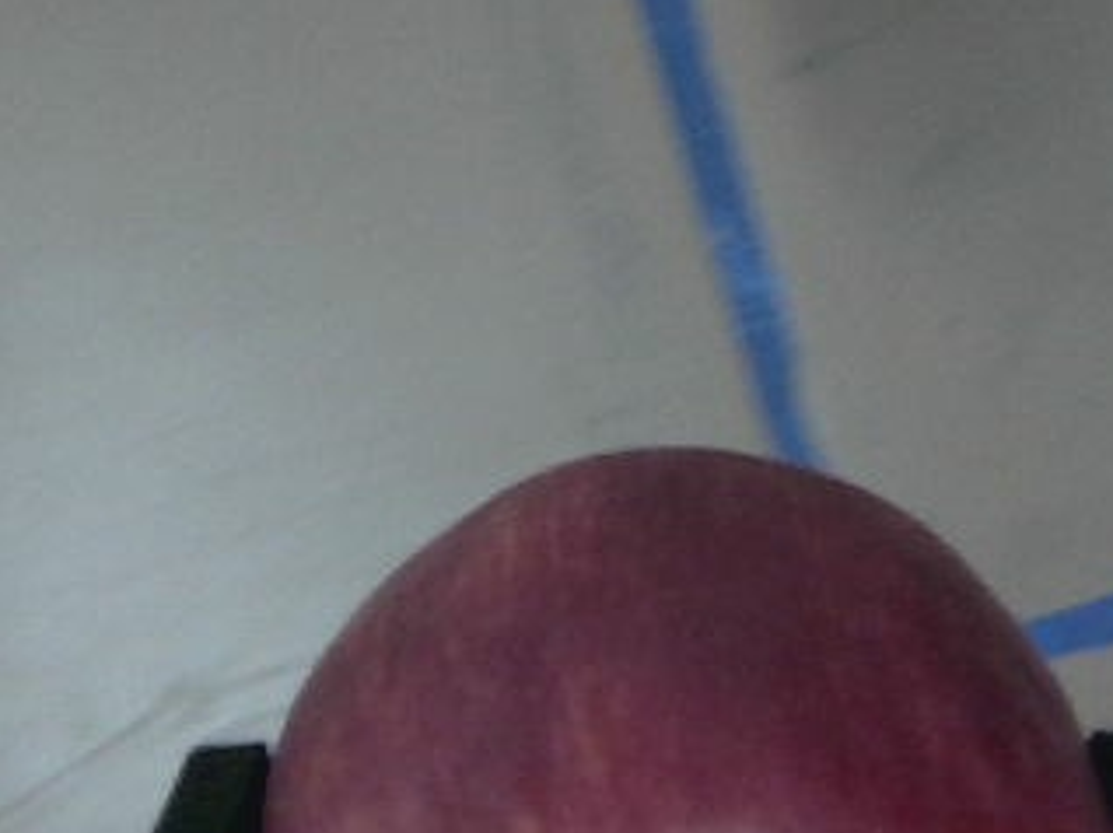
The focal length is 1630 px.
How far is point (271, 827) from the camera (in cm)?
13.1
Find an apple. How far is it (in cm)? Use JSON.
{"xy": [680, 761], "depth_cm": 11.5}
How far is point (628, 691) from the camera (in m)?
0.12
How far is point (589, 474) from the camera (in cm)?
14.5
